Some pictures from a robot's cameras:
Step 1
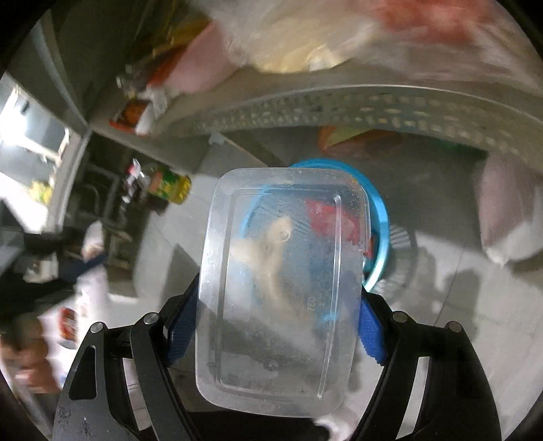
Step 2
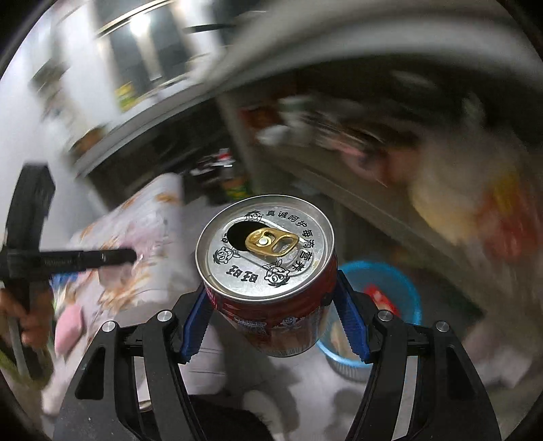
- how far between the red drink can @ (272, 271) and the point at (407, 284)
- 0.44 metres
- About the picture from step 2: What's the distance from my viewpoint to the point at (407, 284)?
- 0.39 metres
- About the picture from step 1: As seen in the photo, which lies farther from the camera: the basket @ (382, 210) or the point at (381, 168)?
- the point at (381, 168)
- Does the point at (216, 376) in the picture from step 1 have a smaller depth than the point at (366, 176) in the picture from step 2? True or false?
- true
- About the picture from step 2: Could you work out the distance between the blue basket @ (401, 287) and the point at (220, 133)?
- 1.46 metres
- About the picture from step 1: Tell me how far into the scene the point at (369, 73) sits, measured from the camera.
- 0.13 metres
